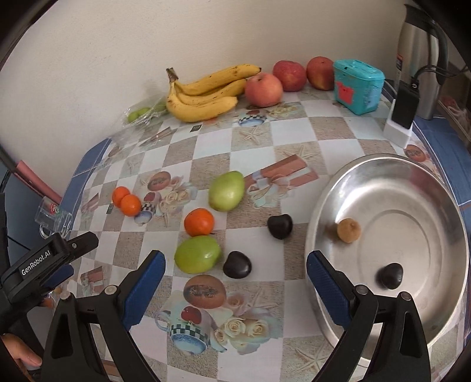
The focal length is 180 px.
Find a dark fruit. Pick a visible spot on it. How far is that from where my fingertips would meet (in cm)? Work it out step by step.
Where the fingertips would meet: at (236, 251), depth ~ 12.9 cm
Dark fruit: at (280, 226), depth ~ 17.1 cm
Ahead = object depth - fingertip depth = 17.1 - 12.9 = 4.2 cm
Right of the fingertips ~ 4.3 cm
Down from the fingertips ~ -1.3 cm
Straight-line distance = sqrt(ahead**2 + right**2 + down**2) = sqrt(4.2**2 + 4.3**2 + (-1.3)**2) = 6.1 cm
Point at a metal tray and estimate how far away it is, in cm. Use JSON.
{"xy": [367, 190], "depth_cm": 17.1}
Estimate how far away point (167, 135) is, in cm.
35.3
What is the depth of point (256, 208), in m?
0.211
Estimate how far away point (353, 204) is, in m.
0.171
